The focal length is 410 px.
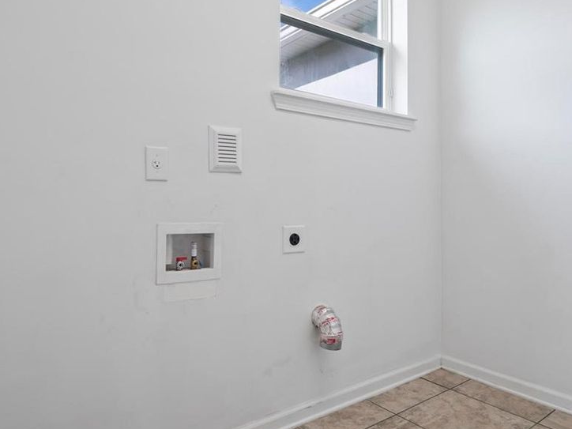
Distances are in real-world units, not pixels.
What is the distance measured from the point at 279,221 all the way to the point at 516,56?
1496 millimetres

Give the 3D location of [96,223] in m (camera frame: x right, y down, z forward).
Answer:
(-0.59, 0.03, 1.31)

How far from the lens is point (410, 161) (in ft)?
7.29

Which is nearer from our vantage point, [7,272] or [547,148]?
[7,272]

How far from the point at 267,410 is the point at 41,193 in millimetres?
1169

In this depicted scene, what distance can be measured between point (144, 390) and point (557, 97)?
7.06ft

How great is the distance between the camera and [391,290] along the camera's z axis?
2.14 m

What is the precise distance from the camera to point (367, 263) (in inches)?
80.0

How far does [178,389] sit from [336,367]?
2.51 feet

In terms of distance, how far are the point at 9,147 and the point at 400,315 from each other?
1.87 meters

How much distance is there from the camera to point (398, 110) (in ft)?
7.39

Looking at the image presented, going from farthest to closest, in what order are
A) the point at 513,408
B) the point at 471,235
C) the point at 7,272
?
the point at 471,235 > the point at 513,408 > the point at 7,272

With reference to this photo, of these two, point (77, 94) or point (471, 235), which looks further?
point (471, 235)

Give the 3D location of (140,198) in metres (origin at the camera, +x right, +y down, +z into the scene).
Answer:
(-0.49, -0.05, 1.39)

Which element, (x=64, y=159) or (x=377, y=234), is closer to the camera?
(x=64, y=159)

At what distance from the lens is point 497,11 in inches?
83.4

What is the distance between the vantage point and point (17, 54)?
3.92ft

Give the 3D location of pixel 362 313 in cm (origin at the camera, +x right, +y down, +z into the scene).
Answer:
(38, 49, 201)

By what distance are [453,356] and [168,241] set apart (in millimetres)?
1790

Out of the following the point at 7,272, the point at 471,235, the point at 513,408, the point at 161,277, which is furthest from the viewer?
the point at 471,235

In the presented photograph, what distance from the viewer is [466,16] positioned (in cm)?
226

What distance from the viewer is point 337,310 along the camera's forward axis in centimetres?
191

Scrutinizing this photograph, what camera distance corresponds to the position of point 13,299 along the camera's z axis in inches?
46.9
